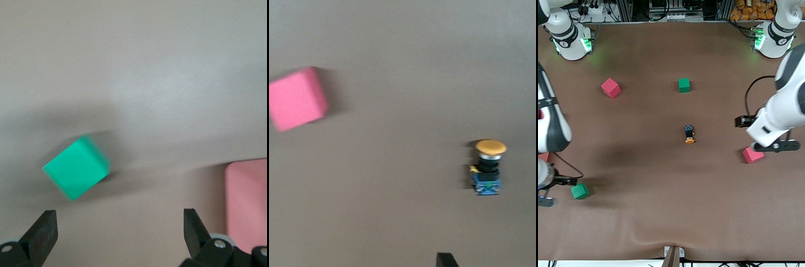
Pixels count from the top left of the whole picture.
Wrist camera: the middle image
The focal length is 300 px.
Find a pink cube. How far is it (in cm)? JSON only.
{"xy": [293, 99], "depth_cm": 36.4}
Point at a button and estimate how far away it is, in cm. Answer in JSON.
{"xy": [488, 168], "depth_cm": 43.2}
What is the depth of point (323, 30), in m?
0.389
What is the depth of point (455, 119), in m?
0.434
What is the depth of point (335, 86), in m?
0.417
